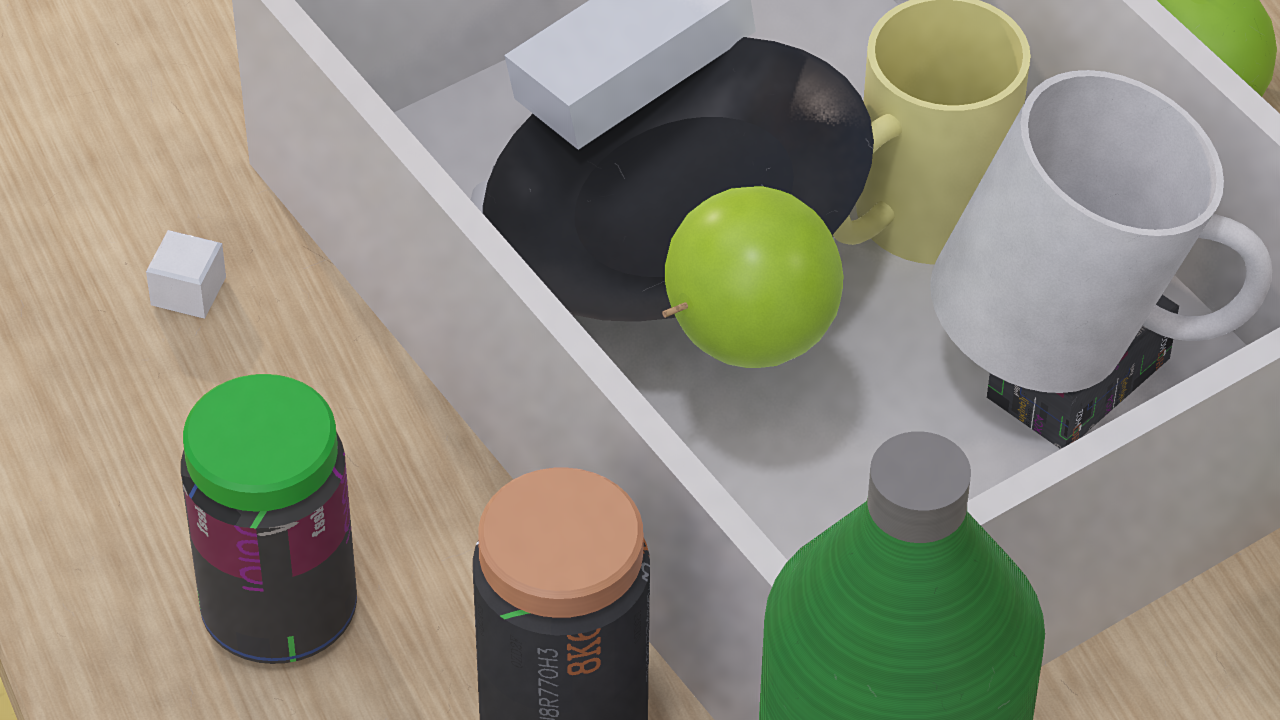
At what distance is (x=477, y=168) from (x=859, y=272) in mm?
172

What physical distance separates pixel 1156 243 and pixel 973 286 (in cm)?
8.2

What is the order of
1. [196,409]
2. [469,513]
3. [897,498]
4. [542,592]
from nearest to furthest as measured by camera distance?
1. [897,498]
2. [542,592]
3. [196,409]
4. [469,513]

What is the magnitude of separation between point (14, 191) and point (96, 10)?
0.113 meters

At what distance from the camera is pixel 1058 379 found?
1466 mm

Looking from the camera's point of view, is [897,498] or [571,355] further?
[571,355]

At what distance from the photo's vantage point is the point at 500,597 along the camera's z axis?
1.312 metres

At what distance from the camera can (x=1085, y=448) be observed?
1.362 meters

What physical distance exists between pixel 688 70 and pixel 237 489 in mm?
308

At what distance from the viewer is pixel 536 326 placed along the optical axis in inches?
55.35

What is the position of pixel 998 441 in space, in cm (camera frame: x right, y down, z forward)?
(14.5, 3.3, 151.4)

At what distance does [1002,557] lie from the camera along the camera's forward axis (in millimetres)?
1156

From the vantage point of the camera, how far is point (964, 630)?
1.134 meters

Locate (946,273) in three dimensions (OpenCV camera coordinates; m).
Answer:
(0.121, -0.034, 1.473)

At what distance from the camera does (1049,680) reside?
1.442 metres

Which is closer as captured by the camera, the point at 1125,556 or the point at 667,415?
the point at 1125,556

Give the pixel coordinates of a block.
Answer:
(186, 274)

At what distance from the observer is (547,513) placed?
131.5 cm
